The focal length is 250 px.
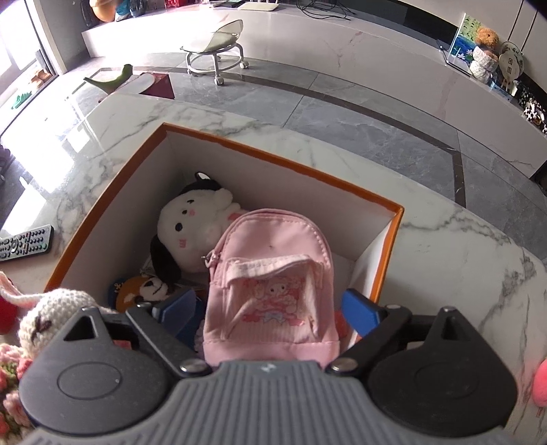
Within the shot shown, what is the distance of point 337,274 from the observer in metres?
0.256

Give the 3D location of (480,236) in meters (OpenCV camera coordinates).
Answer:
(0.314, 0.009, 0.286)

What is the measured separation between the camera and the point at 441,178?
847 mm

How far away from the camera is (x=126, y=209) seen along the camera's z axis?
20.1 centimetres

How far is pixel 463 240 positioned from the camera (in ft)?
0.926

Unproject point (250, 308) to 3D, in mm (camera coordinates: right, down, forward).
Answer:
(-13, 49, 157)

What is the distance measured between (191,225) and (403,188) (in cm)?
27.9

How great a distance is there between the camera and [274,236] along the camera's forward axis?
18.9cm

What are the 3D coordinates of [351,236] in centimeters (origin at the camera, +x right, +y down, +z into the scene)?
(7.3, 0.6, 22.3)

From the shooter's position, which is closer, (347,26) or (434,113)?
(347,26)

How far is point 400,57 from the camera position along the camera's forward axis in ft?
2.841

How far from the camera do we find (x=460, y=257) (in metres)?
0.272

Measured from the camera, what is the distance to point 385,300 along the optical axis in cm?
25.0

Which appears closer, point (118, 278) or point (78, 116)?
point (118, 278)

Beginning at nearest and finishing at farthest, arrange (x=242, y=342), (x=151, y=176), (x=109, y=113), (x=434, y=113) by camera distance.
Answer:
(x=242, y=342), (x=151, y=176), (x=109, y=113), (x=434, y=113)

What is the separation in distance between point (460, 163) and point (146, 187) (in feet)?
3.994

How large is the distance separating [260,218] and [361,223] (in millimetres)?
82

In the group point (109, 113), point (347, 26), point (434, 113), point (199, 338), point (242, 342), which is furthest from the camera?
point (434, 113)

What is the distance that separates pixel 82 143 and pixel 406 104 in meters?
1.344

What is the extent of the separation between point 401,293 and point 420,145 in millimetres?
945

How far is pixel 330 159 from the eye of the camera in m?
0.335

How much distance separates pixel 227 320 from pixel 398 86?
1.318 meters

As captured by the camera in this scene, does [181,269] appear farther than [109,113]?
No
